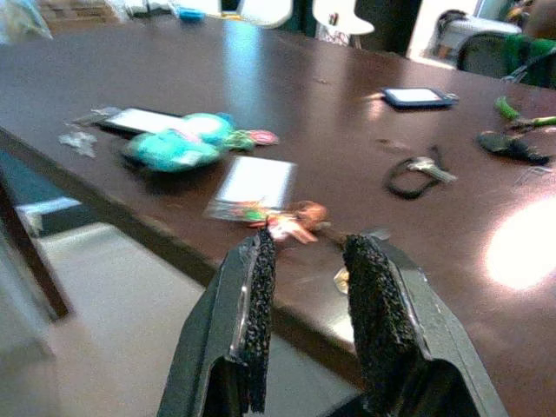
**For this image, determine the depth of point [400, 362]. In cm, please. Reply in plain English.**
The estimated depth of point [400, 362] from the camera is 7.0 centimeters.

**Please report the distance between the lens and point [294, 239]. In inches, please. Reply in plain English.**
The estimated depth of point [294, 239] from the camera is 9.9 inches.

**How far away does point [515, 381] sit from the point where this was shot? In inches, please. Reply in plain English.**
Seen from the camera, point [515, 381] lies at a depth of 6.8 inches.

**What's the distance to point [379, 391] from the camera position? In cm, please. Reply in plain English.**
In camera coordinates, point [379, 391] has a depth of 7.7 centimeters.

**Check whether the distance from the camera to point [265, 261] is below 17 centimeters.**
yes

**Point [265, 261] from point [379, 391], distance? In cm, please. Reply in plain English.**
The distance from point [265, 261] to point [379, 391] is 4.1 centimeters.

